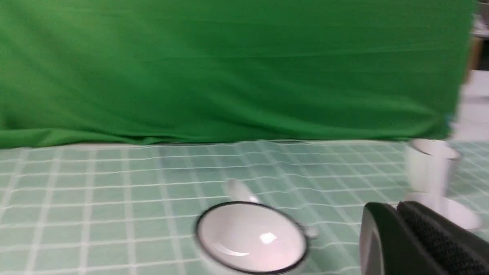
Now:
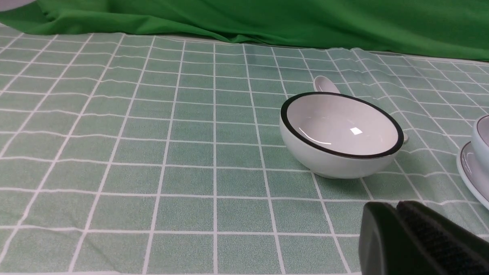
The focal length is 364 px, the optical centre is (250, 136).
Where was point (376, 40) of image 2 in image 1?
[279, 131]
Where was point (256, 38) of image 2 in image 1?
[168, 138]
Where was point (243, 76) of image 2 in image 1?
[156, 183]
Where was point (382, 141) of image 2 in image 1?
[292, 248]
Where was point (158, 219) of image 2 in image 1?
out of view
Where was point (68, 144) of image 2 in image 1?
out of view
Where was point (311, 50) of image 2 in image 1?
[220, 145]
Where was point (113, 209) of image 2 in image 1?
out of view
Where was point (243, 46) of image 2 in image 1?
[154, 148]
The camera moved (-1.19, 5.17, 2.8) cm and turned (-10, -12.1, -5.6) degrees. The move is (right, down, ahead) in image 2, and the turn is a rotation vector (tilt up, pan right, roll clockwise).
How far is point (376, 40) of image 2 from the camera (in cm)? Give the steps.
In image 1: (279, 131)
Lens distortion: small
Without the rotation = (279, 131) rotated by (10, 12.1, 5.6) degrees = (364, 72)
Shift in y = 72 - 40 = 32 px
Pixels from centre = 72 - 136 = -64 px
Depth = (focal length * move down - pixels from centre * move ahead) / shift = (364 * 5.17 - (-64) * 2.8) / 32 = (1881.88 - (-179.2)) / 32 = 2061.08 / 32 = 64.4 cm
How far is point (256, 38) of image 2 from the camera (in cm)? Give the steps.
In image 1: (168, 138)
Lens distortion: small
Without the rotation = (168, 138) rotated by (10, 12.1, 5.6) degrees = (249, 70)
Shift in y = 70 - 38 = 32 px
Pixels from centre = 70 - 136 = -66 px
Depth = (focal length * move down - pixels from centre * move ahead) / shift = (364 * 5.17 - (-66) * 2.8) / 32 = (1881.88 - (-184.8)) / 32 = 2066.68 / 32 = 64.6 cm
